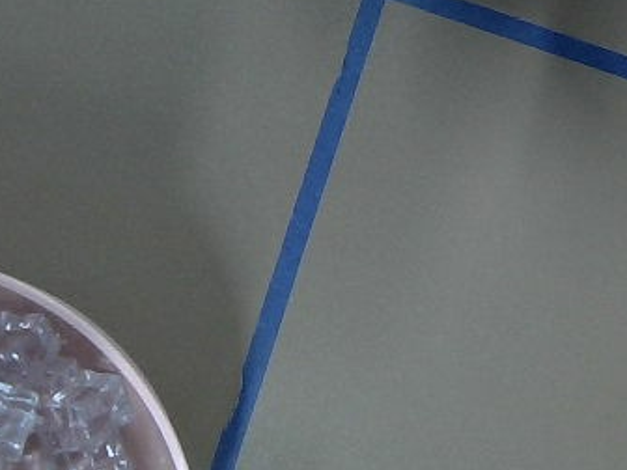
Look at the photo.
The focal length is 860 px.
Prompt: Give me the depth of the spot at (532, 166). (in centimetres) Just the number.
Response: 38.3

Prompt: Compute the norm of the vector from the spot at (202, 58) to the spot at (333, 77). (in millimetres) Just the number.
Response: 57

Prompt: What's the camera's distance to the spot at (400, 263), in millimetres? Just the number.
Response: 383

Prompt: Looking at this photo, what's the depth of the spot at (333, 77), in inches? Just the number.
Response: 14.8

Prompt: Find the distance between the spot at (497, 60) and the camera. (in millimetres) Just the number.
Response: 380

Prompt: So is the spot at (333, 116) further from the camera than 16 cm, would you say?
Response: yes

